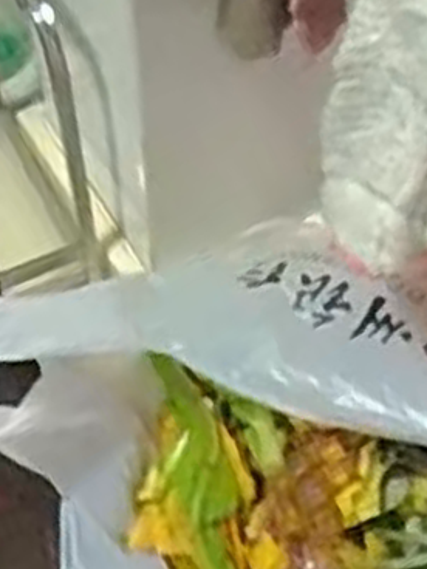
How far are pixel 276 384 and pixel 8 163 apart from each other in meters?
0.453

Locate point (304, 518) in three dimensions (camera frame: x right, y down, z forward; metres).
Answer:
(0.047, 0.121, 0.559)

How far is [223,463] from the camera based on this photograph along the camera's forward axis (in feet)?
1.886

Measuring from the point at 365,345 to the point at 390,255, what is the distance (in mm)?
132

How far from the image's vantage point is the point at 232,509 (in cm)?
57.6

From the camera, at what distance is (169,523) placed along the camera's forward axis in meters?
0.566

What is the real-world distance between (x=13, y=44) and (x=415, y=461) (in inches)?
20.42

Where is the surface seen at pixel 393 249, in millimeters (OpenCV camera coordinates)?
(63, -12, 377)

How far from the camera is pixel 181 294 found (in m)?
0.536

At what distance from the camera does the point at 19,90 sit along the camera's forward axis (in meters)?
0.921

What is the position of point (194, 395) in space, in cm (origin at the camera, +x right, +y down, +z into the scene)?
(-1.1, 6.0, 58.5)

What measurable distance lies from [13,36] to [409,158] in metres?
0.605

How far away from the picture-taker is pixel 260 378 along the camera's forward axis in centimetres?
50.3

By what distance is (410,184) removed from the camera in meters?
0.359

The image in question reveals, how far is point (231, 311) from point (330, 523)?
122 millimetres

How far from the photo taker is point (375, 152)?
1.243ft

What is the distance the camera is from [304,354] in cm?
51.2
